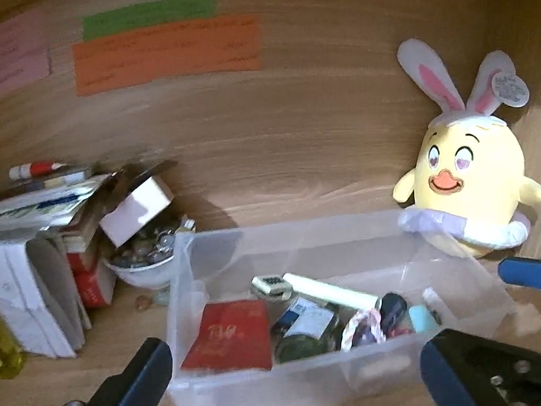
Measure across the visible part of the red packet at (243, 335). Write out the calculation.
Real span: about 5.4 cm
Edges: (196, 337), (270, 334)
Span in the image = sqrt((270 - 196)^2 + (337 - 334)^2) = 74 px
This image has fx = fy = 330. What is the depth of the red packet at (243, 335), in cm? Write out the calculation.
Distance from the camera = focal length * real span / span in the image = 330 * 5.4 / 74 = 24.1 cm
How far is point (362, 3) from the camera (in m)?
0.29
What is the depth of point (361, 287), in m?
0.35
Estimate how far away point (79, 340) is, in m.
0.26
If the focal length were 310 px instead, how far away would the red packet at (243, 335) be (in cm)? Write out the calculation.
Distance from the camera = focal length * real span / span in the image = 310 * 5.4 / 74 = 22.6 cm
